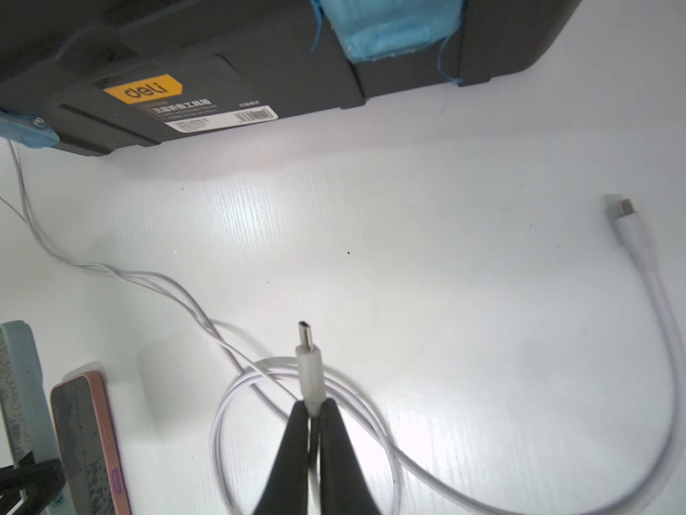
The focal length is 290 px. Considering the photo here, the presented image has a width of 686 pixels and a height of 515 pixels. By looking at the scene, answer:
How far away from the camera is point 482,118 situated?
17.9 cm

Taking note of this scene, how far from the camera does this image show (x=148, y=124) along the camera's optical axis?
20.0 cm

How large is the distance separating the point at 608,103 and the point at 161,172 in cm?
31.6

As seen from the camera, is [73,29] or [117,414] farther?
[117,414]

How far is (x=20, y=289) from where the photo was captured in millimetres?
313

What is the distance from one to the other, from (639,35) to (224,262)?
0.277 m

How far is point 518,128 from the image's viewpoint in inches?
6.84

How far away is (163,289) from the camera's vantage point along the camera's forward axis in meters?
0.245

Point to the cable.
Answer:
[171,286]

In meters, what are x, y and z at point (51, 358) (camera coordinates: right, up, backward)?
(-0.330, -0.107, -0.292)

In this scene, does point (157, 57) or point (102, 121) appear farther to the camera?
point (102, 121)

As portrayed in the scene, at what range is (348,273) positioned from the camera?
0.649 ft

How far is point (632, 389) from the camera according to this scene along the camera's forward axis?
0.158 metres

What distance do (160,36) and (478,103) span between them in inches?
6.68

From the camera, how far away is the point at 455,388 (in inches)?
7.03

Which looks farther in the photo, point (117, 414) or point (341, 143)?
point (117, 414)

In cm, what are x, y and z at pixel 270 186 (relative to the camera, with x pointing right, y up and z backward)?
(-5.7, 5.1, -21.7)

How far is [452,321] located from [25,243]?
47.5cm

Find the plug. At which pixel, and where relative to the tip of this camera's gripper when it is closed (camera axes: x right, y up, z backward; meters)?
(308, 370), offset (0.000, 0.021, 0.016)
